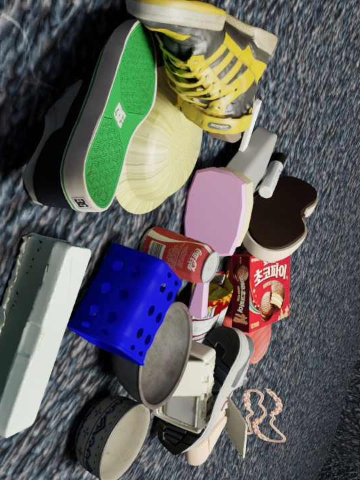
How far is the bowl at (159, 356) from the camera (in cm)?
82.8
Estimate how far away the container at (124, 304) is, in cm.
73.2
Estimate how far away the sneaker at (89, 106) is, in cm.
57.9
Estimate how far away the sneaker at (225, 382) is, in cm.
103.6
